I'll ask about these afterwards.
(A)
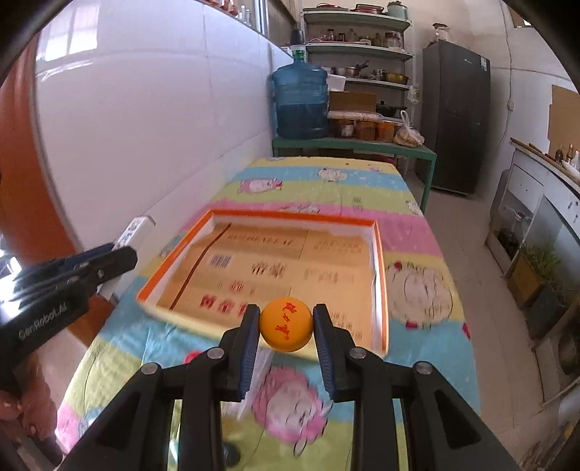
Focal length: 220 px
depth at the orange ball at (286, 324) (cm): 11.3
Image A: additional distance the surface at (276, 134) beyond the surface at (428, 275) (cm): 74.3
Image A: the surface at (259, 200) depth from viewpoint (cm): 48.8
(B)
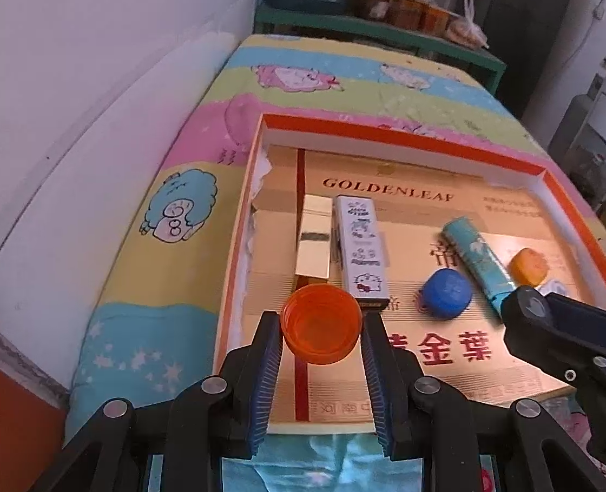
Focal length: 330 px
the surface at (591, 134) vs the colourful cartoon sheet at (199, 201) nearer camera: colourful cartoon sheet at (199, 201)
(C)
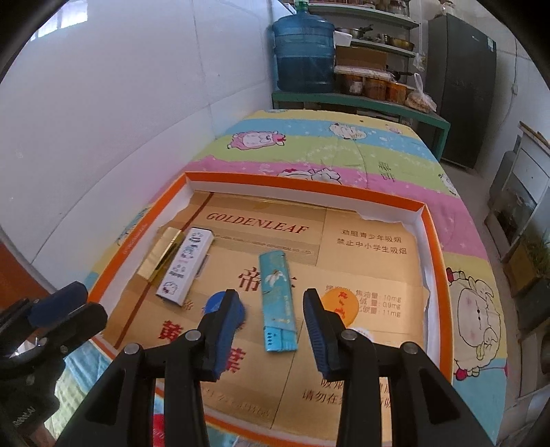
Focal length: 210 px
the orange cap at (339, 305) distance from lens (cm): 14.3
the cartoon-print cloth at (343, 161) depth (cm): 31.3
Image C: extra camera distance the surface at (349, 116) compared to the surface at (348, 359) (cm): 43.9
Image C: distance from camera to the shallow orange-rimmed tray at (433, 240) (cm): 15.8
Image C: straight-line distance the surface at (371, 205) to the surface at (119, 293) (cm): 28.7
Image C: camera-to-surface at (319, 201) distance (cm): 23.1
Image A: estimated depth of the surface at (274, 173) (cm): 62.8
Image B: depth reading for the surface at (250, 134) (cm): 29.2
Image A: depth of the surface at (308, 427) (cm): 15.4
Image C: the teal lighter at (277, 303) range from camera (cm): 15.0
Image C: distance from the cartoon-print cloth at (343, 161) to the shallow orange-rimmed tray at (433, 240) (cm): 20.5
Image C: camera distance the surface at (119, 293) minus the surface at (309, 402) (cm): 6.2
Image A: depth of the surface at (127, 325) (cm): 24.2
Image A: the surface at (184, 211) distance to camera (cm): 44.5
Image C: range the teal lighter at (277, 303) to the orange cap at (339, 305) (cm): 4.5
